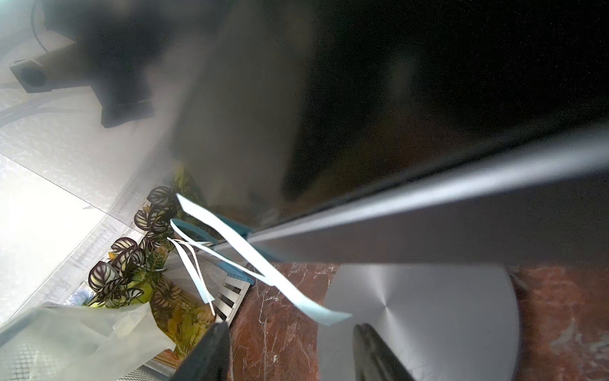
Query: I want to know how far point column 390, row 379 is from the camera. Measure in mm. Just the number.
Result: 65
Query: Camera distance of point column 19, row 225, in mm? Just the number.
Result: 535
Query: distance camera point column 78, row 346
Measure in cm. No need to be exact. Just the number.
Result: 19
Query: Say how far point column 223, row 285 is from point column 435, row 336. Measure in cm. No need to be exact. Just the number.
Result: 65
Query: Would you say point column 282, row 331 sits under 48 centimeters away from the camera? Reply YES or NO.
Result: YES
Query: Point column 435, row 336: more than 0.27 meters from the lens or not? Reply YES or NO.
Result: NO
